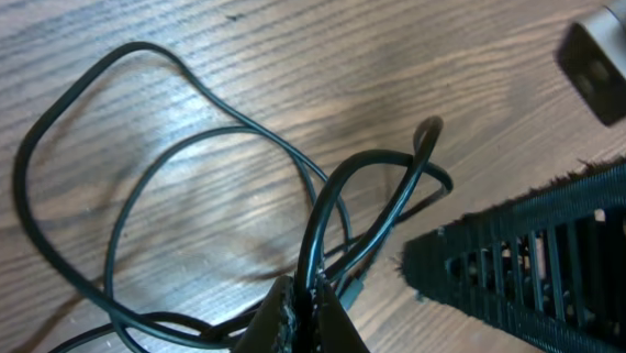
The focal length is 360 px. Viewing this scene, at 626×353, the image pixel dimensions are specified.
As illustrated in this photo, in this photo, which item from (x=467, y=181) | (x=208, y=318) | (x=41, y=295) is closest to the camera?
(x=41, y=295)

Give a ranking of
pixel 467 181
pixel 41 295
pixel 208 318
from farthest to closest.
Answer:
1. pixel 467 181
2. pixel 208 318
3. pixel 41 295

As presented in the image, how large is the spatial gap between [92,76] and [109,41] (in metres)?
0.020

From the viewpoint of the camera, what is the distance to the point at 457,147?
30.3cm

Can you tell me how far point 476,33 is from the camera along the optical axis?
11.79 inches

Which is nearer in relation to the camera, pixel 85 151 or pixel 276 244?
pixel 85 151

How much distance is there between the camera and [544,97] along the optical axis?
0.353 meters

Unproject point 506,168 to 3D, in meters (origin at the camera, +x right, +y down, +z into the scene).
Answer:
(0.183, -0.007, 0.337)

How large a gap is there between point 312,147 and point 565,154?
304 millimetres

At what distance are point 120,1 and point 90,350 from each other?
183 mm

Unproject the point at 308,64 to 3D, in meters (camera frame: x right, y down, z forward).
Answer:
(-0.003, -0.073, 0.230)

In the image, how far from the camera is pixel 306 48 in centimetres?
22.9

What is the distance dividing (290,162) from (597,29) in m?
0.163

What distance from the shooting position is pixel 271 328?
0.066 metres

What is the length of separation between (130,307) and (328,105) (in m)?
0.170

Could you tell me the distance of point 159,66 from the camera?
0.622 feet

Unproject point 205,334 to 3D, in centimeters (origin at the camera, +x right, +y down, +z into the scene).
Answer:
(-6.5, 9.6, 21.7)

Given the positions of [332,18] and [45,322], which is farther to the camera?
[332,18]

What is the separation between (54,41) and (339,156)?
17.3cm

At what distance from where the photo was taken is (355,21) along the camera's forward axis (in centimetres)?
24.3

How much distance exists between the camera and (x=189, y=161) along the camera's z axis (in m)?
0.202

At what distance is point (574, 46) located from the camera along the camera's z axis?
0.483 feet

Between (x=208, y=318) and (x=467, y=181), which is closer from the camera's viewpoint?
(x=208, y=318)
